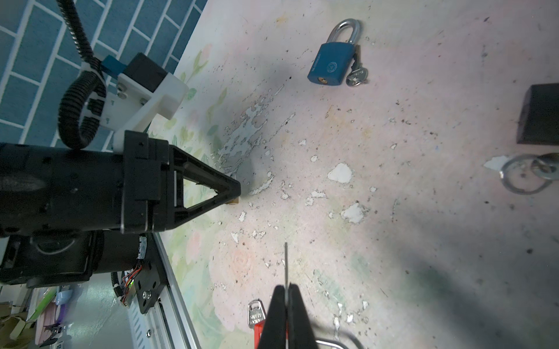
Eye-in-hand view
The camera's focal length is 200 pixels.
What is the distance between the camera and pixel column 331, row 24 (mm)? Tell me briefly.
From the lens, pixel column 331, row 24 is about 221 mm away.
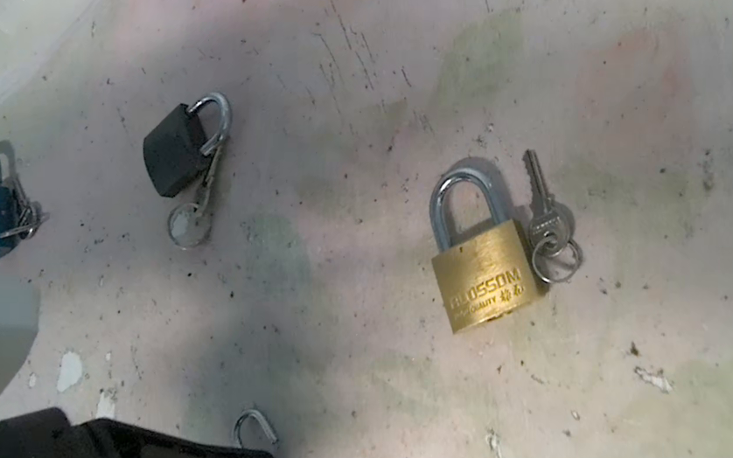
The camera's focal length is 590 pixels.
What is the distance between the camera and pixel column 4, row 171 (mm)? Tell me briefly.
From the lens, pixel column 4, row 171 is about 414 mm away.
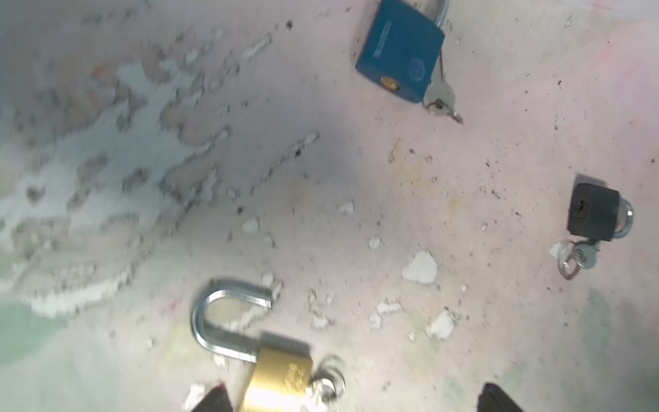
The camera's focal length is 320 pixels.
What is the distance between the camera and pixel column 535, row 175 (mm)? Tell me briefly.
From the lens, pixel column 535, row 175 is about 197 mm away.
